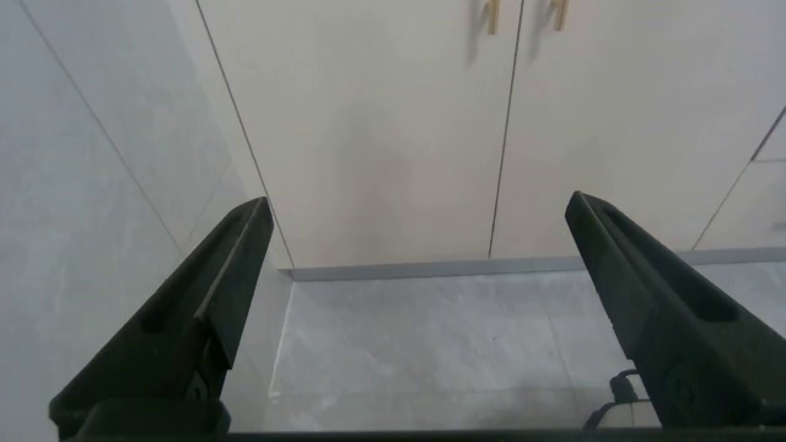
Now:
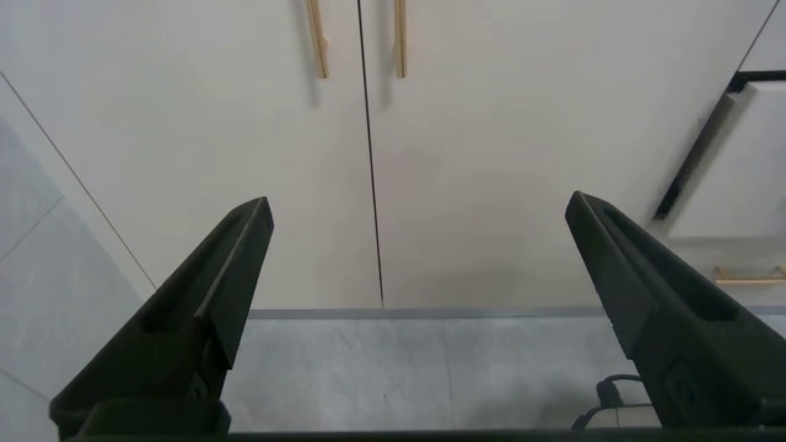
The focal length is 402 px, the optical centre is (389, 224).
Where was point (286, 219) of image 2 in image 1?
[423, 172]
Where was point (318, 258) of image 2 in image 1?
[442, 210]
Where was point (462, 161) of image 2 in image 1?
[586, 111]
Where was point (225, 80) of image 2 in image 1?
[402, 42]
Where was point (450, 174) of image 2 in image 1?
[573, 124]
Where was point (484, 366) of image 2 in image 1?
[579, 310]
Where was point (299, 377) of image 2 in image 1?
[413, 325]
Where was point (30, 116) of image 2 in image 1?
[227, 81]
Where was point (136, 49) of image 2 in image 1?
[334, 17]
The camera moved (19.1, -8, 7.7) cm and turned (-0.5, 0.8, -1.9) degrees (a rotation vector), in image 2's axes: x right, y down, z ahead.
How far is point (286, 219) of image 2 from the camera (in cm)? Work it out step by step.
Match in image 1: (423, 172)
Lens distortion: small
With the camera's turn undone = (423, 172) rotated by (0.5, -0.8, 1.9) degrees = (419, 170)
Disparity in x = 419 - 286 = 133 px
Pixels from centre = 419 - 389 = 30 px
Depth = (focal length × move right - pixels from centre × move ahead) / disparity = (402 × 19.1 - 30 × 7.7) / 133 = (7678.2 - 231) / 133 = 7447.2 / 133 = 56.0 cm
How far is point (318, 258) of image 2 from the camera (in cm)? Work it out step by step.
Match in image 1: (442, 210)
Lens distortion: small
With the camera's turn undone = (442, 210) rotated by (0.5, -0.8, 1.9) degrees = (437, 208)
Disparity in x = 437 - 318 = 119 px
Pixels from centre = 437 - 389 = 48 px
Depth = (focal length × move right - pixels from centre × move ahead) / disparity = (402 × 19.1 - 48 × 7.7) / 119 = (7678.2 - 369.6) / 119 = 7308.6 / 119 = 61.4 cm
